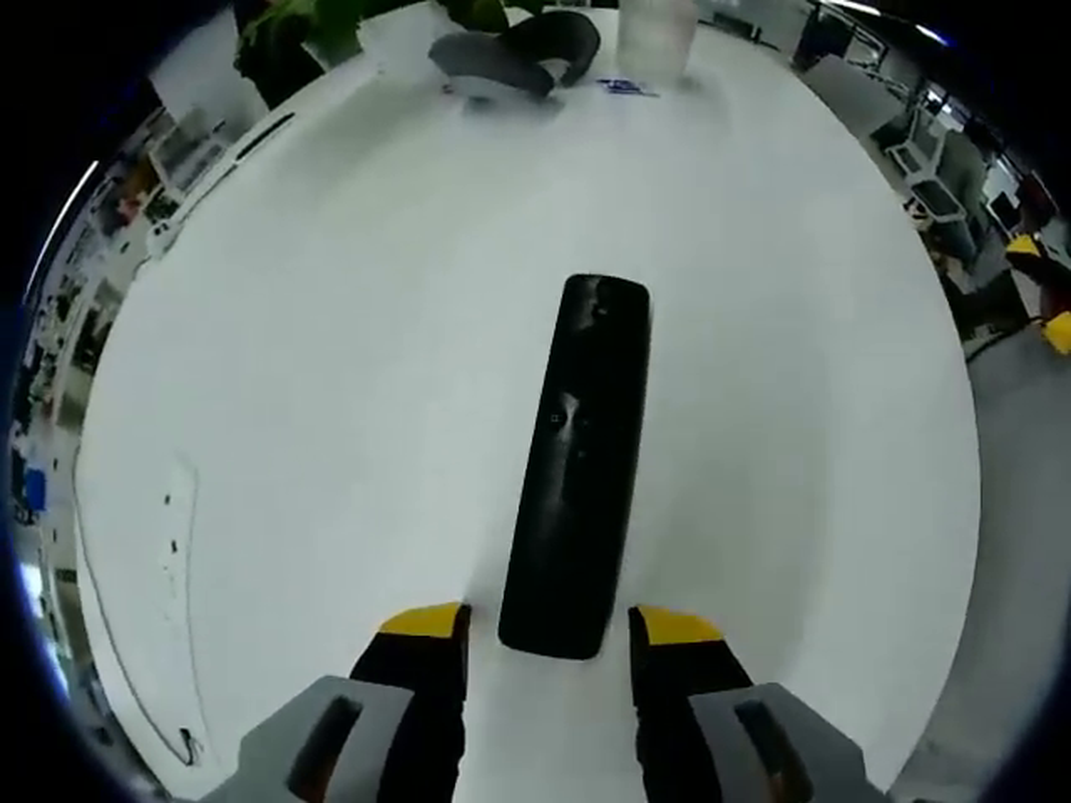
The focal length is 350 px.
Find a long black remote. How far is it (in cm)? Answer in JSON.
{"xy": [578, 460], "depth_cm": 13.0}
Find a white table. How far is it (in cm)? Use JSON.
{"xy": [337, 337], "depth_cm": 15.8}
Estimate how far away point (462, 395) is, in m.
0.149
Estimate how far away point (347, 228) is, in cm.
17.8
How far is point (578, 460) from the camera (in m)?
0.130
